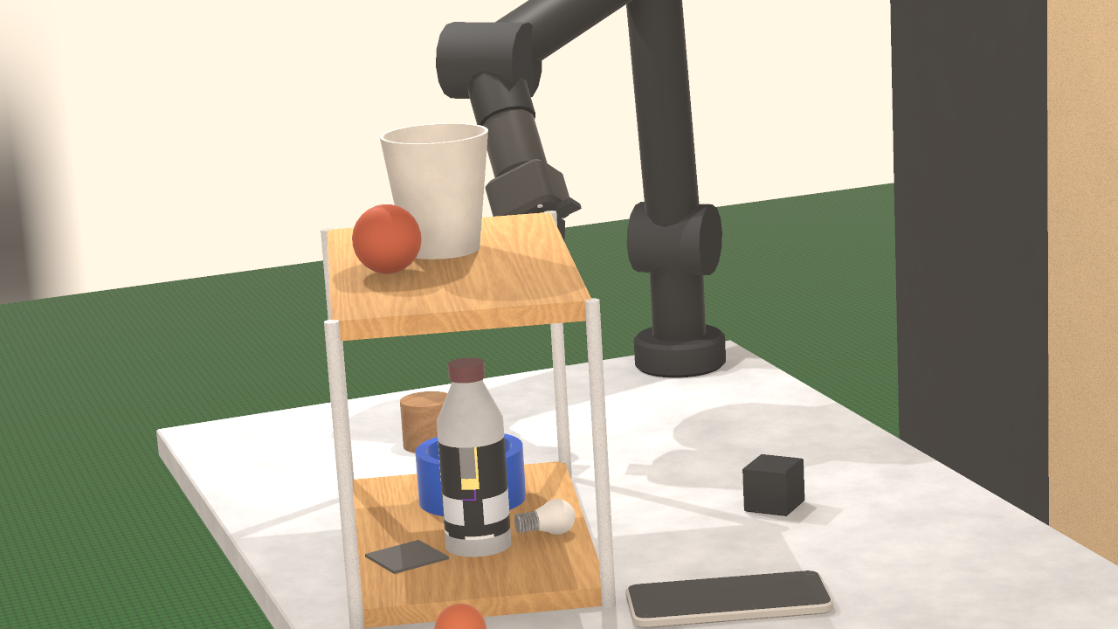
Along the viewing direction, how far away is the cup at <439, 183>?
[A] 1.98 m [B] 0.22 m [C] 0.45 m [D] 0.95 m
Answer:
[A]
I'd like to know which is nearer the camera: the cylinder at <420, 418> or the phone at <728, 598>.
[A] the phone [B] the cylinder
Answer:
[A]
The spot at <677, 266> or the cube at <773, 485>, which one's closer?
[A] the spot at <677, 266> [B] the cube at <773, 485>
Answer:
[B]
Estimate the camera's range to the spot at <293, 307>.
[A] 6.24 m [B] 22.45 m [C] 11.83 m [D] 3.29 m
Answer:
[A]
